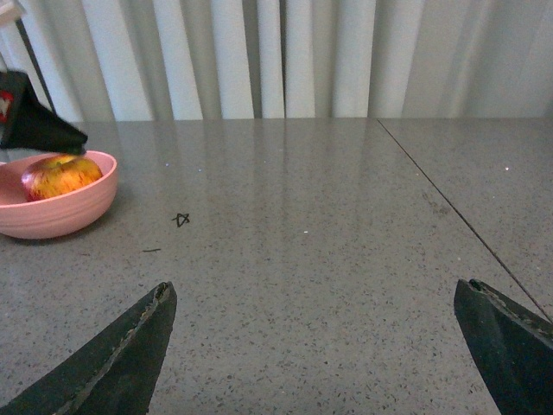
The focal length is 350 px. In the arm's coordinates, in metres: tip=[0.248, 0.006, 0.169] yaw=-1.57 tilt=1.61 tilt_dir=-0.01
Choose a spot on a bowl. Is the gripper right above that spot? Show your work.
Bowl: at (53, 207)
Going straight down, the gripper lands: below the image
Offset right in the image ≈ -0.206 m
Offset up in the image ≈ 0.187 m
Image right, in the arm's axes = (cos(yaw), sin(yaw)) = (cos(-1.57), sin(-1.57)) = (0.001, -1.000)
Image up, in the arm's axes = (-sin(yaw), cos(yaw)) = (1.000, 0.001)
Move = offset right * image right + offset up * image up = -0.206 * (0.001, -1.000) + 0.187 * (1.000, 0.001) = (0.187, 0.206) m
Target = tip + move = (0.248, 0.006) + (0.187, 0.206) = (0.435, 0.212) m
Length of the move = sqrt(0.187^2 + 0.206^2) = 0.278 m
Lined up (within 0.02 m)? 0.278 >= 0.02, so no
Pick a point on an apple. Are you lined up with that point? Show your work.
Apple: at (60, 175)
Going straight down, the gripper lands: below the image
Offset right in the image ≈ -0.220 m
Offset up in the image ≈ 0.231 m
Image right, in the arm's axes = (cos(yaw), sin(yaw)) = (cos(-1.57), sin(-1.57)) = (0.001, -1.000)
Image up, in the arm's axes = (-sin(yaw), cos(yaw)) = (1.000, 0.001)
Move = offset right * image right + offset up * image up = -0.220 * (0.001, -1.000) + 0.231 * (1.000, 0.001) = (0.231, 0.220) m
Target = tip + move = (0.248, 0.006) + (0.231, 0.220) = (0.479, 0.226) m
Length of the move = sqrt(0.231^2 + 0.220^2) = 0.319 m
Lined up (within 0.02 m)? 0.319 >= 0.02, so no
